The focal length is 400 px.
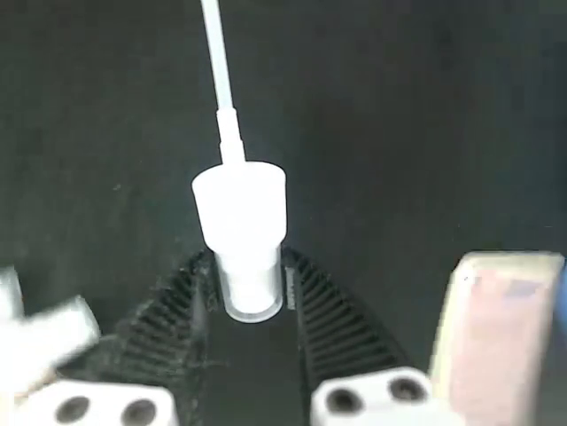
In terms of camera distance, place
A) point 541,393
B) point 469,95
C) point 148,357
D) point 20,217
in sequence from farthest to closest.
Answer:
point 541,393, point 469,95, point 20,217, point 148,357

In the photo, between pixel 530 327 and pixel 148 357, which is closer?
pixel 148 357

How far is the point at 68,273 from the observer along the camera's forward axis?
0.586 feet

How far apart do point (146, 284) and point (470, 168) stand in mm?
181

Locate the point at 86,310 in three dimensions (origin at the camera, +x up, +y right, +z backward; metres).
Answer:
(-0.046, -0.087, -0.182)

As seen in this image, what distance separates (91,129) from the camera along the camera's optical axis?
0.553 ft

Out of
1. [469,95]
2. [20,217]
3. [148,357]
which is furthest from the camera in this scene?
[469,95]

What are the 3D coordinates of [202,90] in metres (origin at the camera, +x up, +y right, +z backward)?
(0.051, -0.034, -0.177)

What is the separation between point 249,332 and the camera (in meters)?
0.208

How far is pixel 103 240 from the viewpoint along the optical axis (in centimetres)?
17.9

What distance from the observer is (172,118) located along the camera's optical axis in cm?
17.6

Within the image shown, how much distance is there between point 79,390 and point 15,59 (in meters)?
0.137

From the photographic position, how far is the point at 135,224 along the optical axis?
0.182m

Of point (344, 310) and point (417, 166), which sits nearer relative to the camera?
point (344, 310)

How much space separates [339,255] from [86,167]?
0.128 metres

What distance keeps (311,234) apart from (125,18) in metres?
0.127

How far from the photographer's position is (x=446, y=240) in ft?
0.749

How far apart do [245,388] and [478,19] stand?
226 mm

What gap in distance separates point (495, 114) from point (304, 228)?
0.123 meters

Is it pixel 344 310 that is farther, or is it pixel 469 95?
pixel 469 95

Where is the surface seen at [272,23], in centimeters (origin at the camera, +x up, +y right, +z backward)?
(8.2, -0.3, -17.9)

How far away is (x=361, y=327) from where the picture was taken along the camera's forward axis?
9.8 centimetres

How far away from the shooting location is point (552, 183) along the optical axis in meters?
0.240
